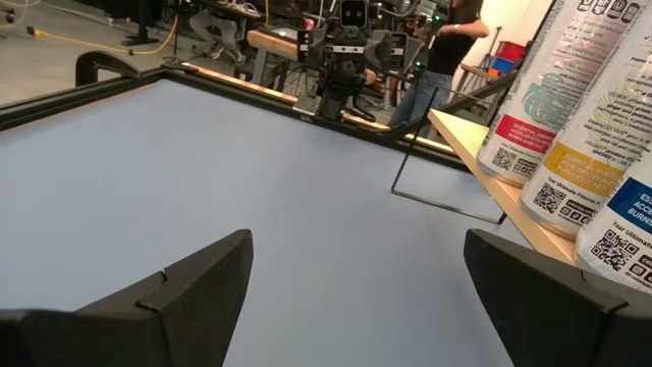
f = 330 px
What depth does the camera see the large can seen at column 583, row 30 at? 22.2 centimetres
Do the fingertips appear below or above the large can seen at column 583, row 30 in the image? below
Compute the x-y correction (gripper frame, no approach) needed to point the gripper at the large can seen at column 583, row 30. 16.2 centimetres to the right, then 8.0 centimetres up
